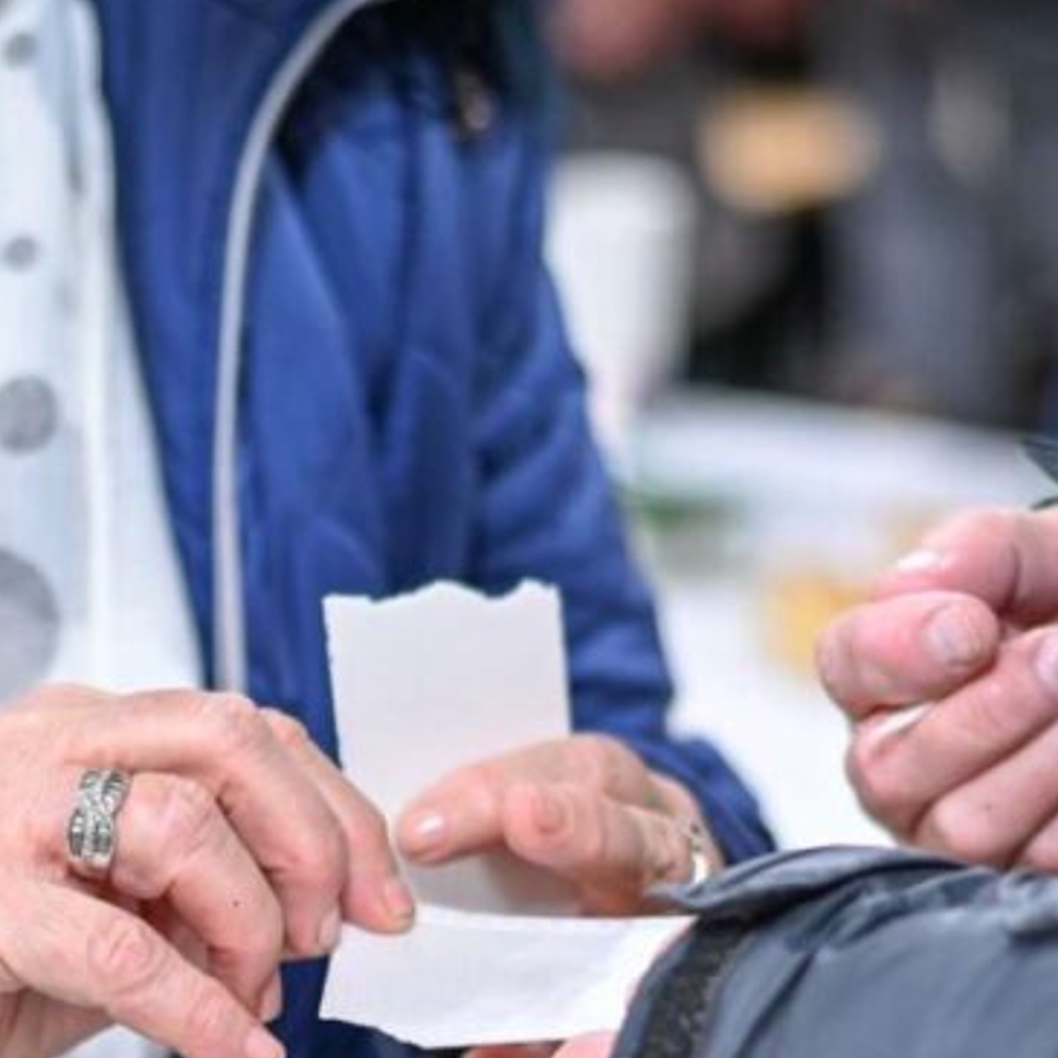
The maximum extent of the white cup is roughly 0.13 m.
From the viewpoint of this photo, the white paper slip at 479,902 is 0.87 m away.
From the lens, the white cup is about 1.66 m away.
